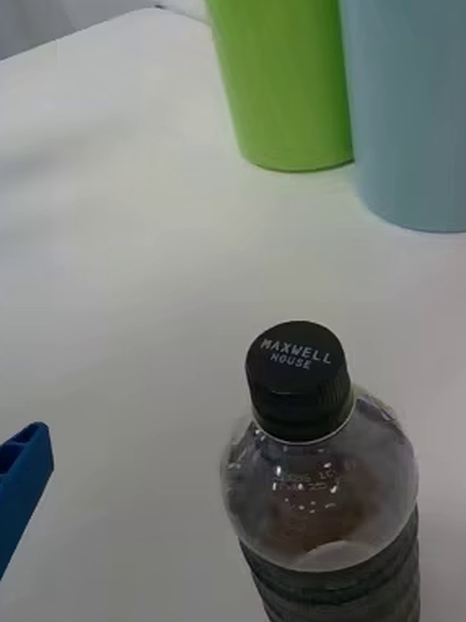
Q: how far is point (342, 482) from point (46, 2) in real life
In centimetres, please.
A: 142.9 centimeters
Q: Hey, which is nearer the camera, point (411, 567) or point (144, 246)?
A: point (411, 567)
Q: Which is closest to the camera between point (56, 389) and point (215, 251)?
A: point (56, 389)
